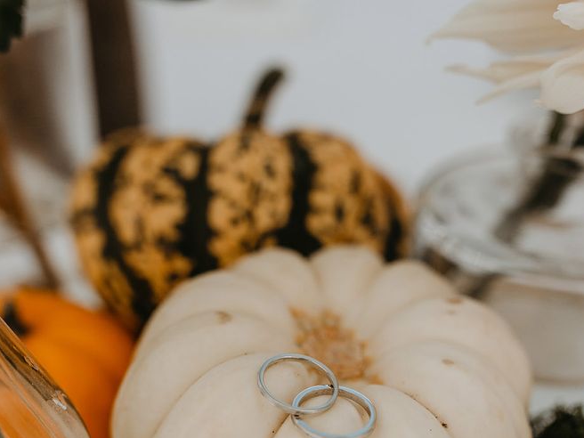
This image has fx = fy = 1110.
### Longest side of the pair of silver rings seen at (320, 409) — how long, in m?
0.030 m.

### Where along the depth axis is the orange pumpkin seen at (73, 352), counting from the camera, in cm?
32.9 cm.

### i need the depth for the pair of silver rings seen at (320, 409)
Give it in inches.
10.1 in.

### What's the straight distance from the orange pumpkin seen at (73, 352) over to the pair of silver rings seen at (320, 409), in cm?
10.3 cm.

